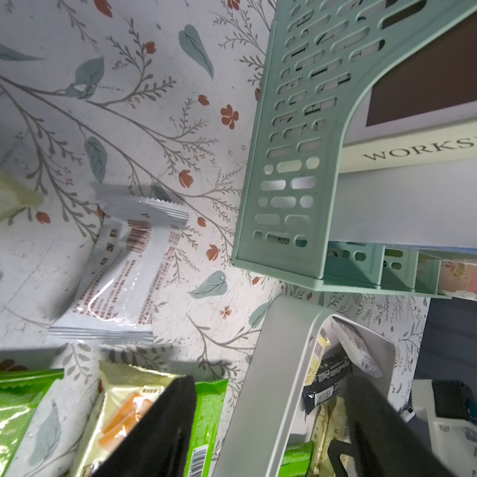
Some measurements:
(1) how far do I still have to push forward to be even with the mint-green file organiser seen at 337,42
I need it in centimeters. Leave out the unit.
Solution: 15.1
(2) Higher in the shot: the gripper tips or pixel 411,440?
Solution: the gripper tips
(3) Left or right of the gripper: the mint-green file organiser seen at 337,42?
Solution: right
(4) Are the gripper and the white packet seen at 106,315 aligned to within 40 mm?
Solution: no
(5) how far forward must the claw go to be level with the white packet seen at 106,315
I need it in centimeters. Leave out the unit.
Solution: 5.2
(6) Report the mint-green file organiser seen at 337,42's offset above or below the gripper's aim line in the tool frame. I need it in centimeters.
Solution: 11.7 up
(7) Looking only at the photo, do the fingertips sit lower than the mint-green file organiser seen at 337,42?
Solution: yes
